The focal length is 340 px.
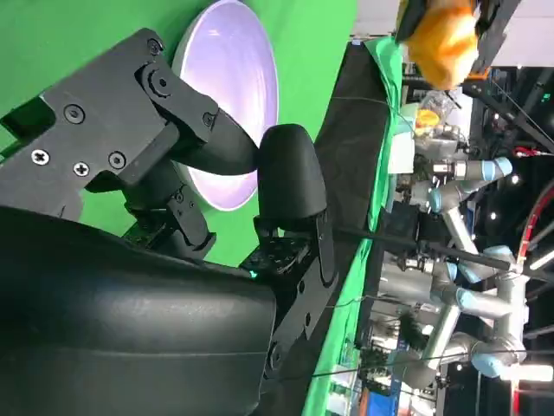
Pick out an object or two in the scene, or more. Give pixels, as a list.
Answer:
- held roll [442,39]
- plate [238,68]

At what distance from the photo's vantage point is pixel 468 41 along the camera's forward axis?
23.7 cm

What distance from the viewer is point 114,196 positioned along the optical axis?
23.6 cm

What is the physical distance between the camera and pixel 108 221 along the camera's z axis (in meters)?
0.236
